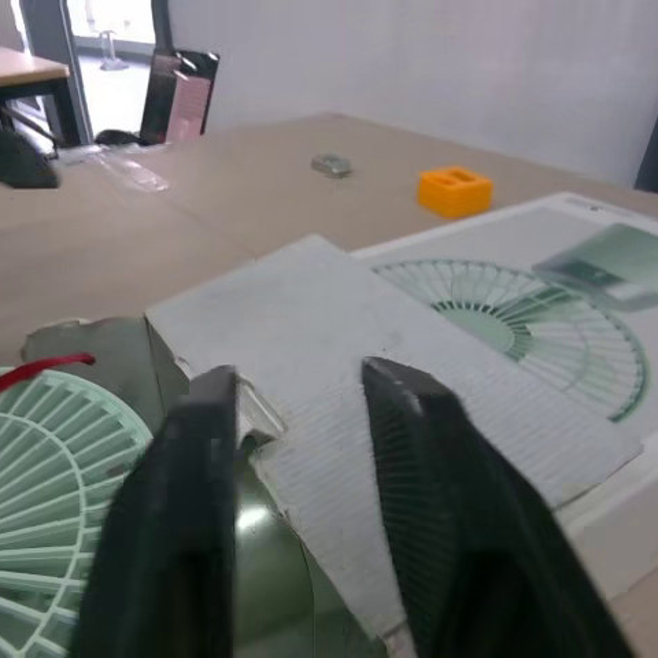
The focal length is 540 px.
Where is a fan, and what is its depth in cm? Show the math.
Position in the image: (536, 321)
Endpoints: (442, 260), (645, 391)
Size in the image = sqrt((645 - 442)^2 + (391 - 260)^2) = 242 px
Real size ≈ 9.3 cm
Distance = focal length * real size / size in the image = 540 * 9.3 / 242 = 20.8 cm
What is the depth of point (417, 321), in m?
0.20
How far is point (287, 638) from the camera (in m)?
0.12
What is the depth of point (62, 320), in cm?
35.5
